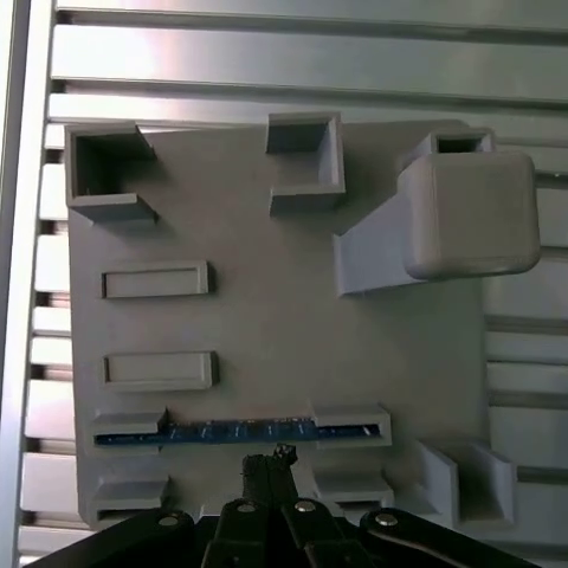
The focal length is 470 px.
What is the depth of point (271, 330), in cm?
24.5
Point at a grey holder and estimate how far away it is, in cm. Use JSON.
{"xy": [460, 218], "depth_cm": 10.6}
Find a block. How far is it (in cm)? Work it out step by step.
Pixel: (129, 278)
Opposite edges: (102, 281), (207, 276)
Span in pixels = sqrt((207 - 102)**2 + (281 - 276)**2) = 105 px
Actual span ~ 5.4 cm
Distance = focal length * actual span / span in pixels = 470 * 5.4 / 105 = 24.2 cm
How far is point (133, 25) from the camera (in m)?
0.261
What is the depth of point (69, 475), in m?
0.251
